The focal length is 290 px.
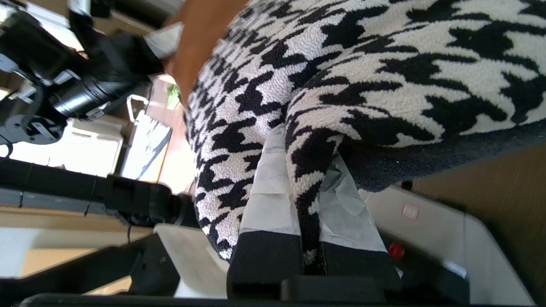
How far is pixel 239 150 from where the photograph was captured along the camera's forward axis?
0.476 feet

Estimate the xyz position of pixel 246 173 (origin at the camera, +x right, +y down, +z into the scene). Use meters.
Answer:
(-0.013, 0.010, 0.141)

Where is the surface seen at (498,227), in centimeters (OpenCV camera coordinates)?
(55.2, 18.1, 69.8)

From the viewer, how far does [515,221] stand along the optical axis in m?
0.678

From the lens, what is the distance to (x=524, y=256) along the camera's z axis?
2.121 feet

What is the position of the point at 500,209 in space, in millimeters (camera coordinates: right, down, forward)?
(563, 139, 705)

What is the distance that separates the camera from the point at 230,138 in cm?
14.9

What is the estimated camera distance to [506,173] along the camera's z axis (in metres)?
0.713

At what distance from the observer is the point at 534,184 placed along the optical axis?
2.199 ft

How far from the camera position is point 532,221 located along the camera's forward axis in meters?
0.655

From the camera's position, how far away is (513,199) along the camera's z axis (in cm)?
69.1

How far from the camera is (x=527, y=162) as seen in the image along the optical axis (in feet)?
2.255
